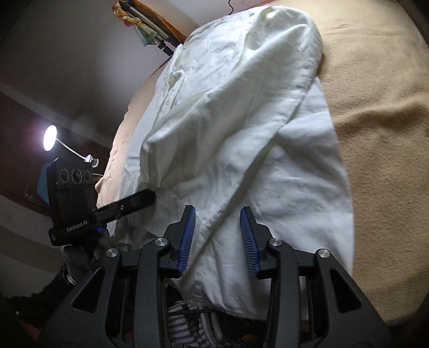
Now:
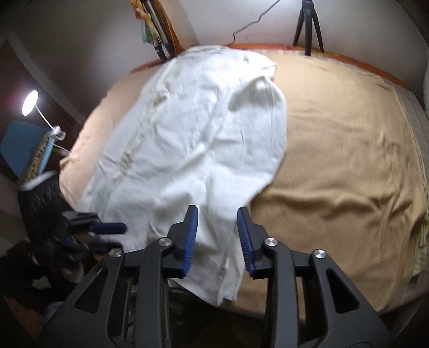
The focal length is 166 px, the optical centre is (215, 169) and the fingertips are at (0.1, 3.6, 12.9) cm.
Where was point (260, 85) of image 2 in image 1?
[271, 14]
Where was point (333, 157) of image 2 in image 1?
[395, 60]
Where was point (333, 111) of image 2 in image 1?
[365, 22]
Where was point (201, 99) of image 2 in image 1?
[219, 59]
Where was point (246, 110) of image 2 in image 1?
[269, 41]
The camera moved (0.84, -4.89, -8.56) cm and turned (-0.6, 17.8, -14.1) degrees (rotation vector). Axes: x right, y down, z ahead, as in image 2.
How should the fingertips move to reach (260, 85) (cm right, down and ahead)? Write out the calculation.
Same point in image 1: (271, 14)
Lens distortion: too large to triangulate
Depth by eye ≈ 24.9 cm
Right of the camera ≈ 7.6 cm
Down from the camera ≈ -14.4 cm
Offset = (right, down, depth) - fingertips = (7.6, -14.4, 24.9) - (0.1, 3.6, 12.9) = (7.5, -18.0, 12.0) cm
Between the fingers? no
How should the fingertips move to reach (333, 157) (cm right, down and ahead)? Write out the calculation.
Same point in image 1: (395, 60)
Lens distortion: too large to triangulate
Depth by eye ≈ 19.3 cm
Right of the camera ≈ 16.8 cm
Down from the camera ≈ -1.7 cm
Offset = (right, down, depth) - fingertips = (16.8, -1.7, 19.3) - (0.1, 3.6, 12.9) = (16.7, -5.3, 6.4) cm
Between the fingers? no
